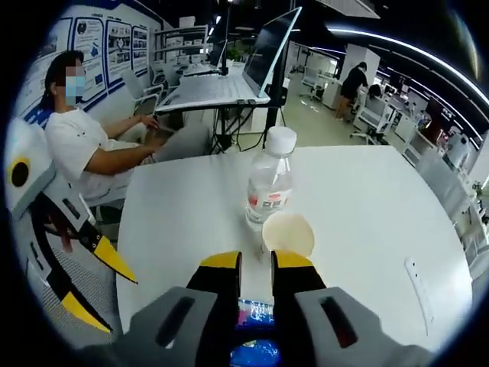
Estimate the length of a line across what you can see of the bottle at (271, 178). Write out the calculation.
Actual size ≈ 5.3 cm
Edges: (250, 176), (292, 180)
Size in the image = √((292 - 250)² + (180 - 176)²) = 42 px
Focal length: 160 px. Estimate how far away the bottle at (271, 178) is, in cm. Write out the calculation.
Distance from the camera = focal length × actual size / size in the image = 160 × 5.3 / 42 = 20.2 cm
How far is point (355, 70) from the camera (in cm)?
221.2
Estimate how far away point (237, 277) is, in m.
0.071
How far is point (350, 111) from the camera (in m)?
2.838
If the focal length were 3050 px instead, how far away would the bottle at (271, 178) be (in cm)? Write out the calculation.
Distance from the camera = focal length × actual size / size in the image = 3050 × 5.3 / 42 = 384.9 cm
